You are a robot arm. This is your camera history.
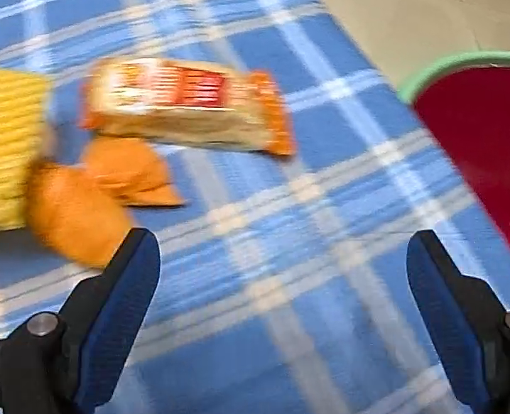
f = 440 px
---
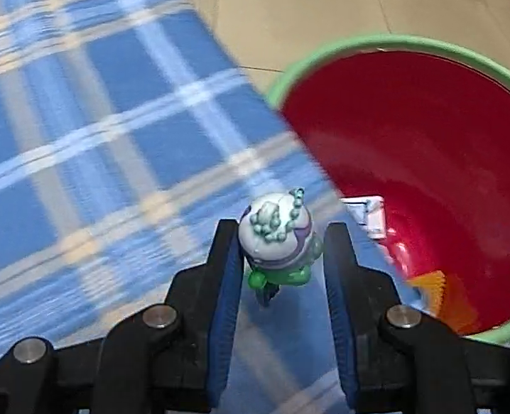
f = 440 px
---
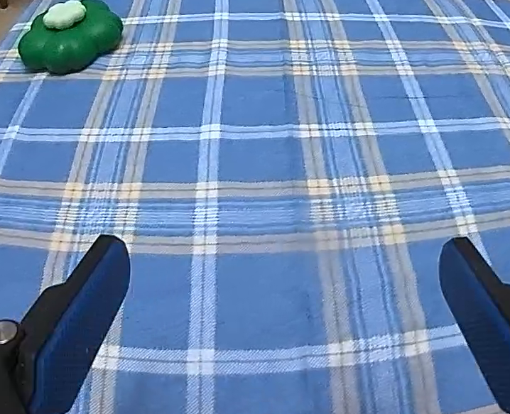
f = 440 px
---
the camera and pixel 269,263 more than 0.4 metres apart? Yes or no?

no

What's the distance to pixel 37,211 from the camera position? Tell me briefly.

Pixel 37,211 sits about 0.251 metres away.

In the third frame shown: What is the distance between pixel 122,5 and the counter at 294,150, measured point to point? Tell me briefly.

My estimate is 0.256 metres.

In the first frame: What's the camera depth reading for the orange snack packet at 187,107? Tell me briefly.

Maybe 0.191 metres.

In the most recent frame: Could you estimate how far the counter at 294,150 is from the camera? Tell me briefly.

Estimated at 0.279 metres.

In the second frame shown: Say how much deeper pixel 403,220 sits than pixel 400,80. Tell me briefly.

That's about 0.155 metres.

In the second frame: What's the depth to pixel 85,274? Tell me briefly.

The camera is 0.169 metres from pixel 85,274.

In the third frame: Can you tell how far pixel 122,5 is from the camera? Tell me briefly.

Roughly 0.393 metres from the viewpoint.

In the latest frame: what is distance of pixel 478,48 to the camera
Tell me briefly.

The camera is 0.345 metres from pixel 478,48.

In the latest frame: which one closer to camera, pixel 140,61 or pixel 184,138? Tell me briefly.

Pixel 184,138 sits closer.

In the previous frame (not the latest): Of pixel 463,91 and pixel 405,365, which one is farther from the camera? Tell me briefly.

Pixel 463,91 is more distant.

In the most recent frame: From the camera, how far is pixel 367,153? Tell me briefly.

Estimated at 0.276 metres.

